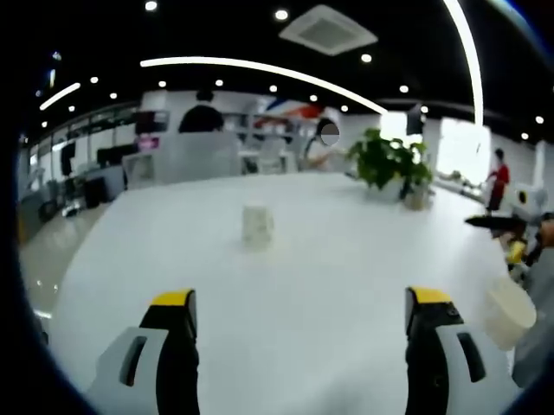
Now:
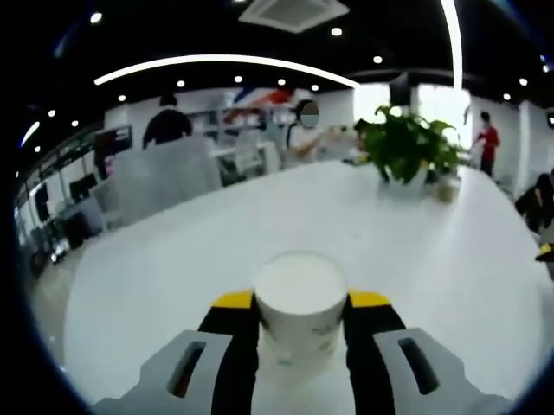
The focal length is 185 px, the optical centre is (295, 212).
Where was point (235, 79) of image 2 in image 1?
[270, 88]
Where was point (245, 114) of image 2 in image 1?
[274, 123]
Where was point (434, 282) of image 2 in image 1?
[364, 241]
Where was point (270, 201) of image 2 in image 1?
[273, 188]
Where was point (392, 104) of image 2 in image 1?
[408, 132]
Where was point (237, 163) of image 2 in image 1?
[259, 166]
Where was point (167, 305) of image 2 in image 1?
[188, 221]
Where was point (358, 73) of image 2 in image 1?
[386, 100]
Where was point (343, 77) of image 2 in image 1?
[371, 102]
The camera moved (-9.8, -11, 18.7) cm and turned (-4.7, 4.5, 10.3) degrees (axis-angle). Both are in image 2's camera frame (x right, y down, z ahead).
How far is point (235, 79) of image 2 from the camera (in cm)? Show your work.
Same point in image 1: (270, 88)
Lens distortion: too large to triangulate
Depth ≈ 391.5 cm
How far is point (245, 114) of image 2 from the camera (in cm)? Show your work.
Same point in image 1: (274, 123)
Lens distortion: too large to triangulate
Depth ≈ 454.6 cm
